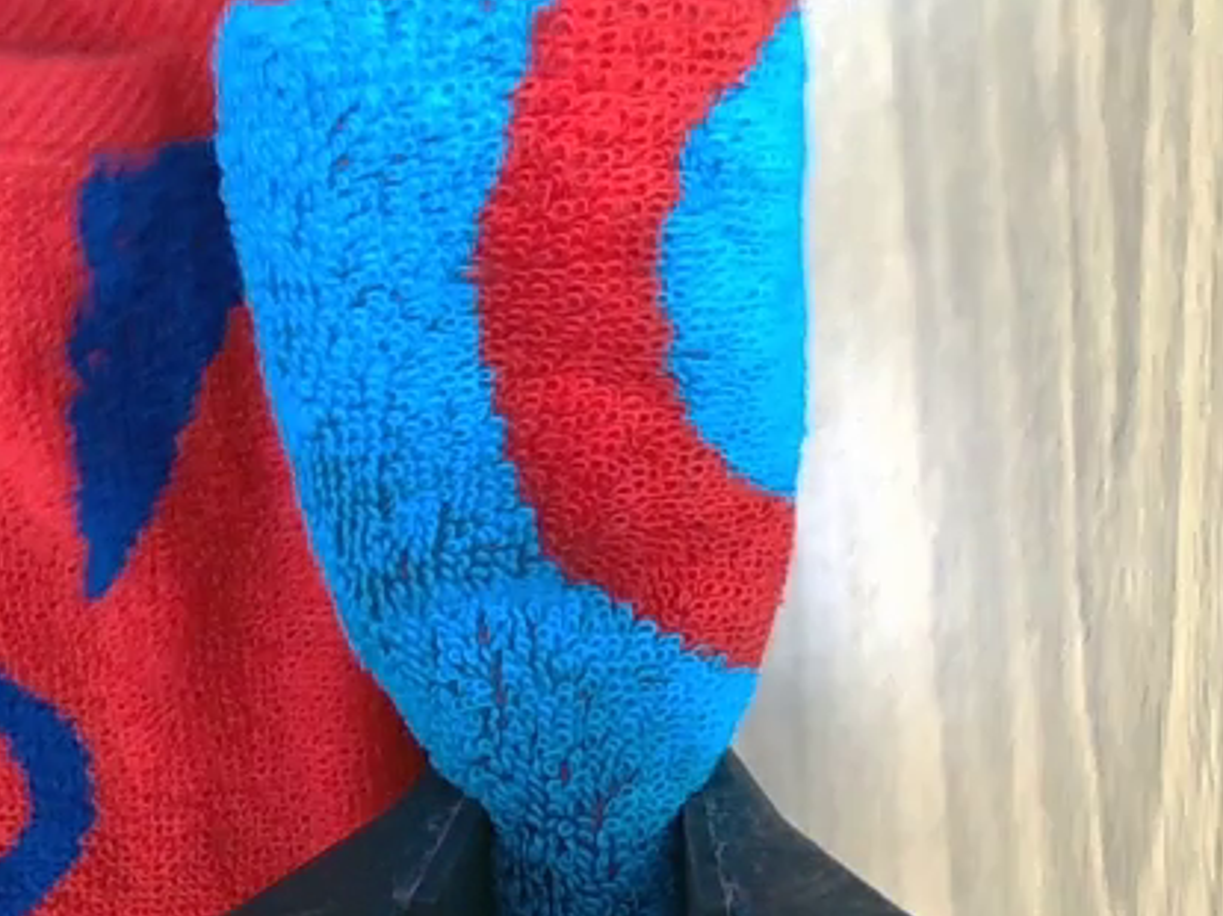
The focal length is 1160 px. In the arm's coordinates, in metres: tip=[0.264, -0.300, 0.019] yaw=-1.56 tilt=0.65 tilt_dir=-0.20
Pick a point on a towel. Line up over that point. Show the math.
Towel: pixel (509, 113)
Where the gripper would land: (595, 745)
Error right in the image: about -0.011 m
Error up in the image: about 0.069 m
Image right, in the arm's axes = (cos(yaw), sin(yaw)) = (cos(-1.56), sin(-1.56)) = (0.011, -1.000)
Image up, in the arm's axes = (-sin(yaw), cos(yaw)) = (1.000, 0.011)
Move = error right * image right + error up * image up = -0.011 * (0.011, -1.000) + 0.069 * (1.000, 0.011) = (0.069, 0.012) m
Goal = tip + move = (0.264, -0.300) + (0.069, 0.012) = (0.333, -0.288) m
Distance to move = sqrt(0.069^2 + 0.012^2) = 0.070 m
Lined up before moving (within 0.02 m)? 0.070 >= 0.02, so no
